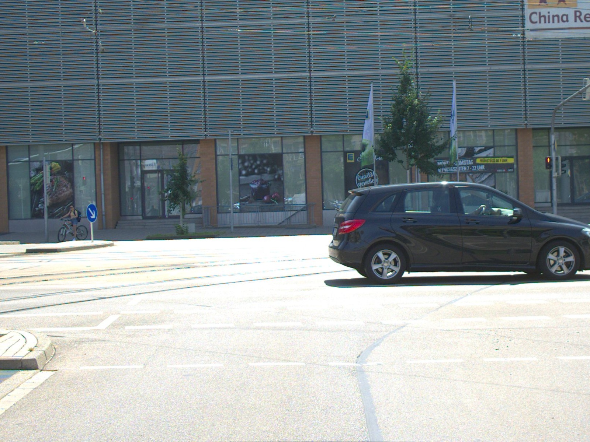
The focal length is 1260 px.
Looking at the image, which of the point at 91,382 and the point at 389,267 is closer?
the point at 91,382

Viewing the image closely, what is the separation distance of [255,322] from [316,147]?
49903 mm

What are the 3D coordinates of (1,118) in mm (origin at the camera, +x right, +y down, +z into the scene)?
(-14920, -5208, 64429)

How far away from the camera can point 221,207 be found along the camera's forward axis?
64.4 meters

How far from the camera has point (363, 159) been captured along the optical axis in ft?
210

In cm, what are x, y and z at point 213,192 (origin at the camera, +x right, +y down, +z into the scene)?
(-413, -146, 6441)

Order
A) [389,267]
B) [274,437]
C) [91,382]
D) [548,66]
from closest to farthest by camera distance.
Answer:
[274,437]
[91,382]
[389,267]
[548,66]

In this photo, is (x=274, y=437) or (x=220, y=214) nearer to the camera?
(x=274, y=437)

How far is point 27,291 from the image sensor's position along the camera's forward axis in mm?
19639

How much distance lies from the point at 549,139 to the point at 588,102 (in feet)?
11.7

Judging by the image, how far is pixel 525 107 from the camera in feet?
207

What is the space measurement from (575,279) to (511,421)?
12.1 meters

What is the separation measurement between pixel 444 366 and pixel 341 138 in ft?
176

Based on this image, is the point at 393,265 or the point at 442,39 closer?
the point at 393,265

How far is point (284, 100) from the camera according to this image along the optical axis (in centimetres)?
6363

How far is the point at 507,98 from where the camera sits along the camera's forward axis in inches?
2479

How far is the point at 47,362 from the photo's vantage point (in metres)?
10.7

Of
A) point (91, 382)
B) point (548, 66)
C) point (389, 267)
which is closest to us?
point (91, 382)

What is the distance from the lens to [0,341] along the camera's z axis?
39.9 ft

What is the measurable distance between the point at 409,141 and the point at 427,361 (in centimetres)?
4418

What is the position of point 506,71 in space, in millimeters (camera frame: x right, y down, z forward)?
(10595, -7445, 63140)

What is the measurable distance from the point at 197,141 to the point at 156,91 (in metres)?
4.01

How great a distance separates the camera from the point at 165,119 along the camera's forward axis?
210 ft
